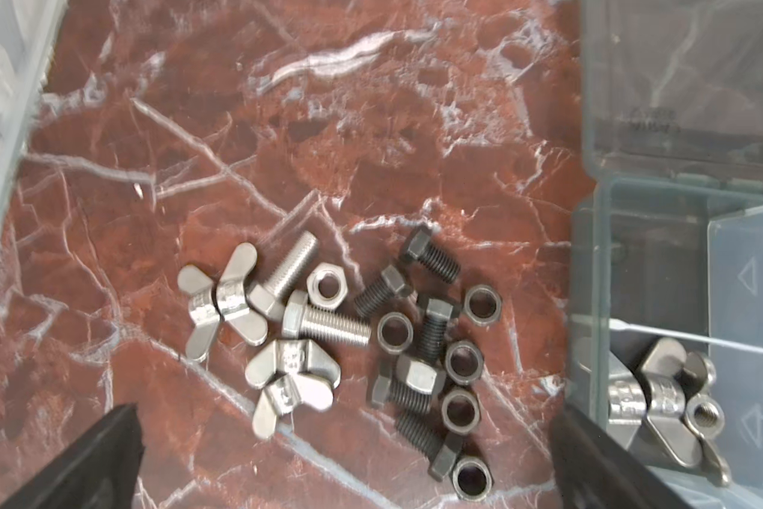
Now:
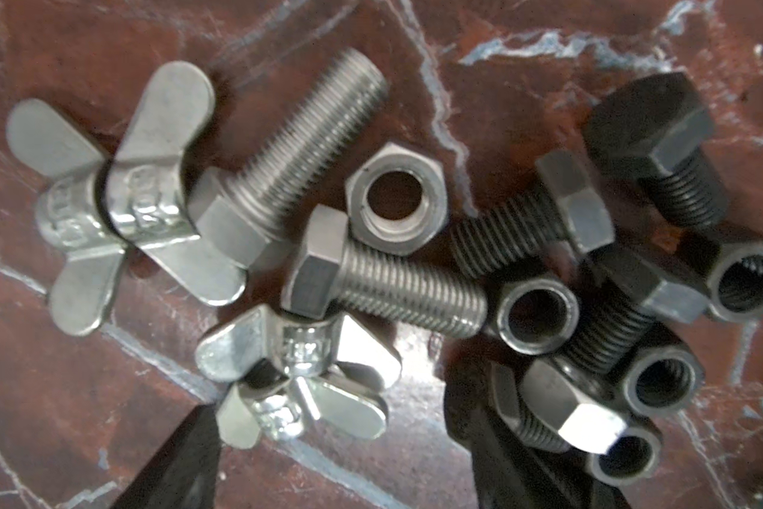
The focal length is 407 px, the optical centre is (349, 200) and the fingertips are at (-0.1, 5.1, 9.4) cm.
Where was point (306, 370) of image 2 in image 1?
[294, 367]
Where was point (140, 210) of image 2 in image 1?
[228, 300]
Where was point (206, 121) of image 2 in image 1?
[254, 264]
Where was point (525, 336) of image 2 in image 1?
[392, 343]
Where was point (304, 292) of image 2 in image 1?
[290, 326]
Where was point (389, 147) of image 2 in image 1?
[322, 265]
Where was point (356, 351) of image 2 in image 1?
[318, 362]
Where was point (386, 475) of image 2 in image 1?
[346, 457]
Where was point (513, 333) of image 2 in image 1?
[386, 342]
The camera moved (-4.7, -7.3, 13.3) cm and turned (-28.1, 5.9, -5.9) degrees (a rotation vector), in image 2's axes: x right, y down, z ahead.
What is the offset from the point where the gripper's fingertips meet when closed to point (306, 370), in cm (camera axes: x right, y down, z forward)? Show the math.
Same point in image 1: (294, 367)
Lens distortion: small
With the camera's turn undone = (294, 367) rotated by (28.1, -5.9, 5.9) degrees = (249, 152)
Parallax in y = 152 - 370 = -218 px
Pixels from centre = 152 - 200 = -48 px
Depth = (focal length × move down - pixels from centre × move ahead) / parallax = (407 × (-7.3) - (-48) × 13.3) / (-218) = (-2971.1 - (-638.4)) / (-218) = -2332.7 / (-218) = 10.7 cm
Right of the camera ≈ -1.1 cm
Down from the camera ≈ 4.2 cm
Offset = (right, down, depth) - fingertips = (-1.1, 4.2, 10.7) - (-0.1, 5.1, 9.4) = (-1.0, -0.9, 1.3) cm
Would the fingertips close on that exact spot? no
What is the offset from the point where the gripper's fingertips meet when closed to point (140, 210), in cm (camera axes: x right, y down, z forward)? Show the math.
Same point in image 1: (228, 300)
Lens distortion: small, but non-square pixels can throw off triangulation
Depth ≈ 9.1 cm
Right of the camera = (x - centre x) × depth / focal length = (140 - 349) × 9.1 / 407 = -4.7 cm
Down from the camera = (y - centre y) × depth / focal length = (210 - 200) × 9.1 / 407 = 0.2 cm
Offset = (right, down, depth) - fingertips = (-4.7, 0.2, 9.1) - (-0.1, 5.1, 9.4) = (-4.6, -4.9, -0.3) cm
Would the fingertips close on that exact spot? no
